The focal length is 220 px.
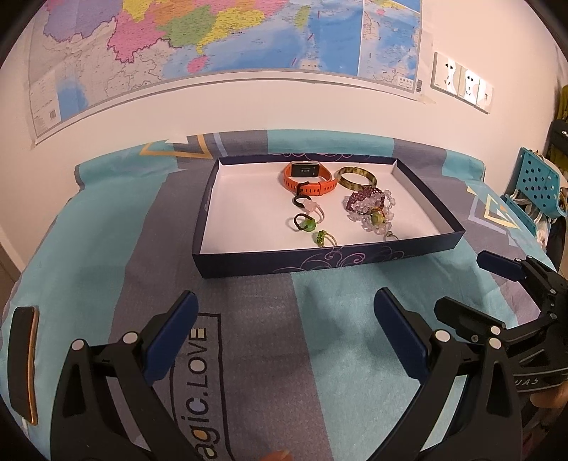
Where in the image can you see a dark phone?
[22, 362]

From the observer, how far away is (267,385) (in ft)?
0.390

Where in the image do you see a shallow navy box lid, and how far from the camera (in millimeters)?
[320, 264], 187 millimeters

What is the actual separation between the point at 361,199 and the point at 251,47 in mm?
295

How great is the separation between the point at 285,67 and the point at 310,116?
10.1cm

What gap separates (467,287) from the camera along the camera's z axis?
6.81 inches

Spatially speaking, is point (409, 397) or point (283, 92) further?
point (283, 92)

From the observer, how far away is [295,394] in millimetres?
115

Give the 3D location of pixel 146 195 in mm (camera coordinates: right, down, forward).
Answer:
(-208, -51, 277)

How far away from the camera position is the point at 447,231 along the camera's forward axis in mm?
224

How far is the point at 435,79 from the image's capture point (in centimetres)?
29.1

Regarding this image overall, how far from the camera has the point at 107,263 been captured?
17.8 cm

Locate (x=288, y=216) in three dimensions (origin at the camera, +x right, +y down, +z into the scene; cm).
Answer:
(0.3, -1.5, 24.5)

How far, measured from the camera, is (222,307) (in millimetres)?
162

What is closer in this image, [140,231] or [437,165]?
[140,231]

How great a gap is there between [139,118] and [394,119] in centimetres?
49.4

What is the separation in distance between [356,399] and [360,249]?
123 mm

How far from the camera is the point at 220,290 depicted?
0.569 ft

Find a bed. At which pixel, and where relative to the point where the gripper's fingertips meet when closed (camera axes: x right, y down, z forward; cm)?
(107,248), offset (-21.0, -1.2, 6.3)

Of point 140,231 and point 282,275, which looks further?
point 140,231
